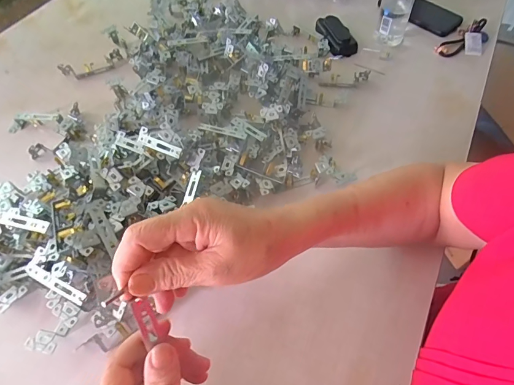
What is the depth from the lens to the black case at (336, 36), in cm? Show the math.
Opposite edges: (323, 17), (350, 57)
Actual size across the line of sight ≈ 9.3 cm
Apparent size = sqrt((350 - 323)^2 + (57 - 17)^2) = 48 px
Focal length ≈ 350 px
Depth = focal length * actual size / apparent size = 350 * 9.3 / 48 = 67.8 cm
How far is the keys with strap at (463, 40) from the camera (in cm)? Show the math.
Opposite edges: (435, 53), (486, 19)
Actual size across the line of sight ≈ 11.7 cm
Apparent size = sqrt((486 - 435)^2 + (53 - 19)^2) = 61 px
Depth = focal length * actual size / apparent size = 350 * 11.7 / 61 = 67.1 cm
